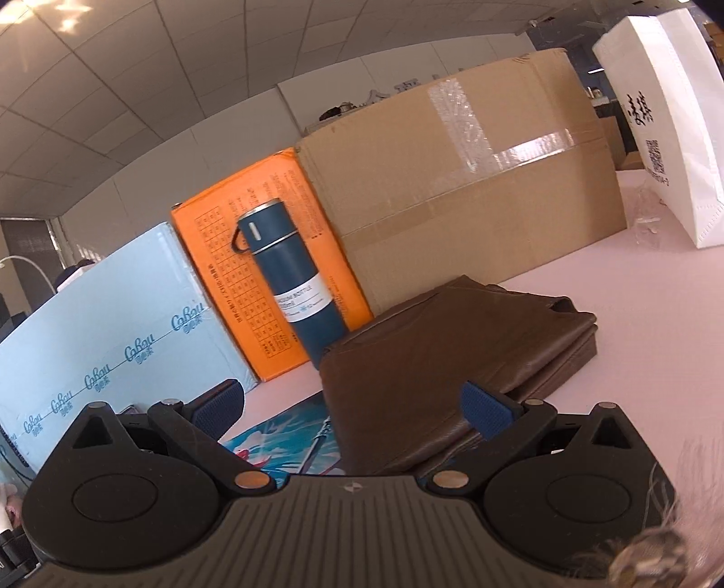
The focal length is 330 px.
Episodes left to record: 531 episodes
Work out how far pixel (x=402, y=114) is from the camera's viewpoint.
14.5 inches

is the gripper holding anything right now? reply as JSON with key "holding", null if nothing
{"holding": null}

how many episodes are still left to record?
531 episodes

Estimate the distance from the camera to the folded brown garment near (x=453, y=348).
11.2 inches

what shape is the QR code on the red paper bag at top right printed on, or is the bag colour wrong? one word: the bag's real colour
White

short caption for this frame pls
Tabletop with boxes, bottle and folded item

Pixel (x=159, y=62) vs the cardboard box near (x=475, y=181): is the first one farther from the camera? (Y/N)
Y

